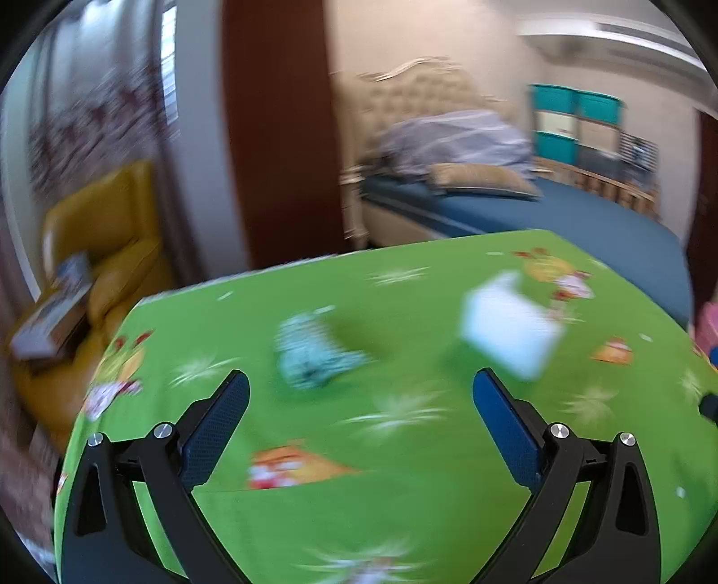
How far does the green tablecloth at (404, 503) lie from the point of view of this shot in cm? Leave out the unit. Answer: 13.6
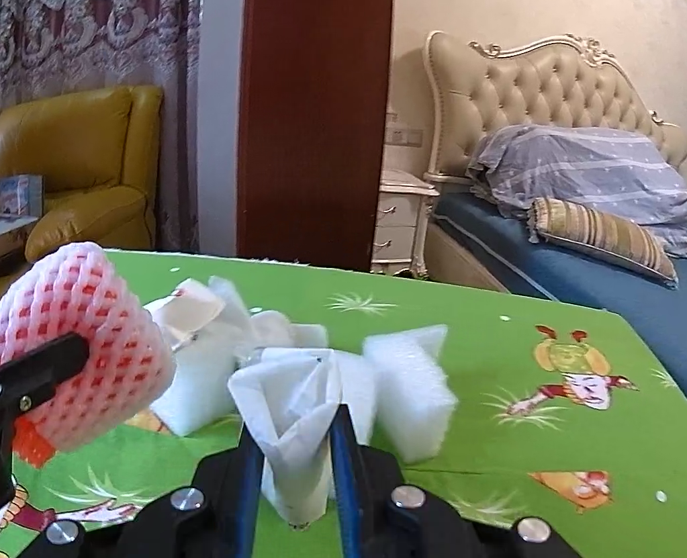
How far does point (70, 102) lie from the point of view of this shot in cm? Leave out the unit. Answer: 129.4
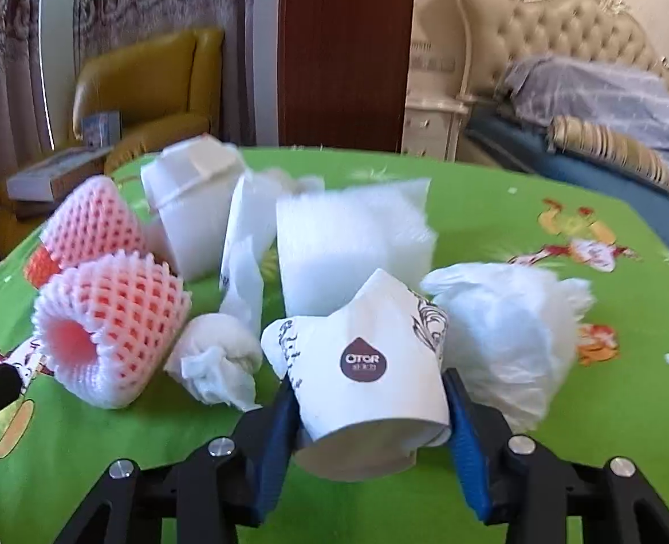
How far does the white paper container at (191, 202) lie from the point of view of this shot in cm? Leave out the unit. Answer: 22.0
